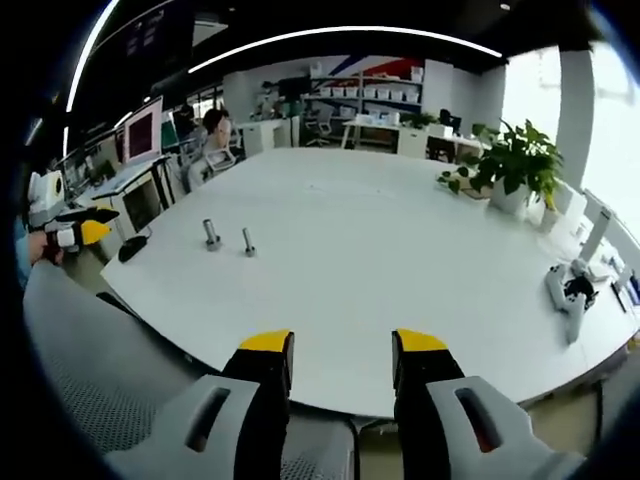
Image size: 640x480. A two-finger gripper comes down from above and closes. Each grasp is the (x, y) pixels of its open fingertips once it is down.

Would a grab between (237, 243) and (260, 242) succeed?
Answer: Yes

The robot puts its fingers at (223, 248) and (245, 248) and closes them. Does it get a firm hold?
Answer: No

